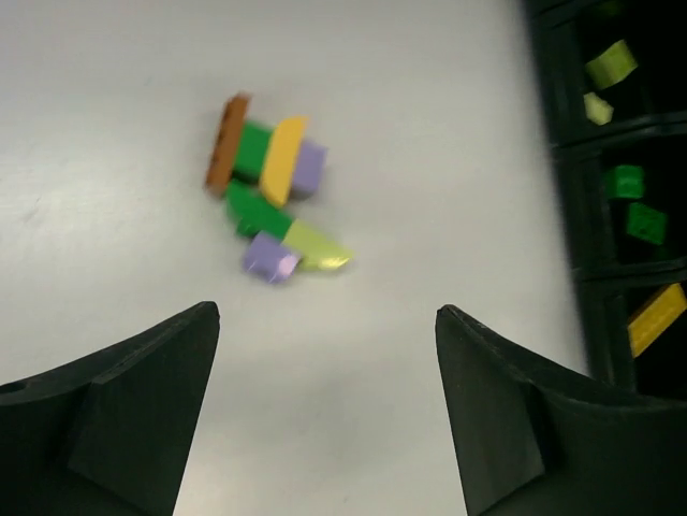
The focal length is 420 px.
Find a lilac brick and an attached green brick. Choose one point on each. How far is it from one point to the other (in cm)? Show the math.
Lilac brick: pixel (268, 258), depth ≈ 26.7 cm
Attached green brick: pixel (647, 223), depth ≈ 40.3 cm
Gap in the image plane ≈ 34.6 cm
Depth gap = 40.3 − 26.7 = 13.6 cm
Straight-line distance = √(gap in the image plane² + depth gap²) = √(34.6² + 13.6²) = 37.2 cm
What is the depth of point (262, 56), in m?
0.305
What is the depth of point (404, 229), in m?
0.338
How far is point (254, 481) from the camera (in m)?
0.285
